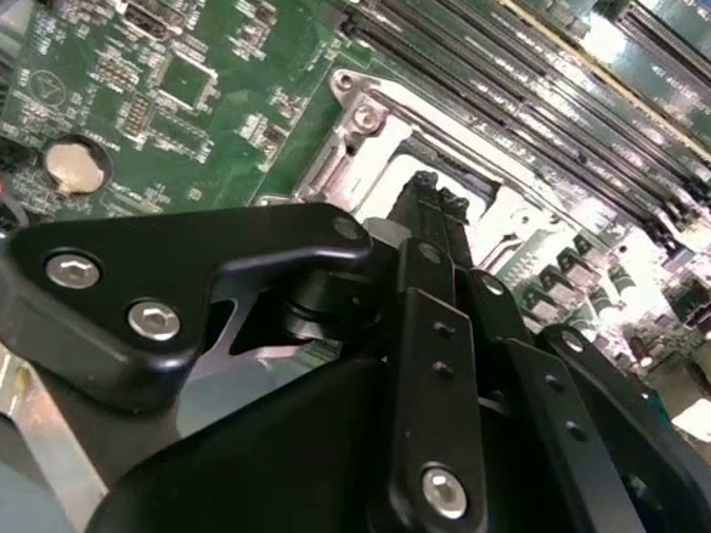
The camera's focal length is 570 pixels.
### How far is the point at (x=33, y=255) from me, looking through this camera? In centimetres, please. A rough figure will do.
7 cm

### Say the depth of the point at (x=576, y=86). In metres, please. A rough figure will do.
0.18 m

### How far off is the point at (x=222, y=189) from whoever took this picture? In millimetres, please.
215 mm

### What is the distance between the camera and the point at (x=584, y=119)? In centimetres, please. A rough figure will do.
19 cm

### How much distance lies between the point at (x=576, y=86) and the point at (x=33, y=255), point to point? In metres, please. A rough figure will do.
0.17 m

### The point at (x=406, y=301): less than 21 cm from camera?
Yes

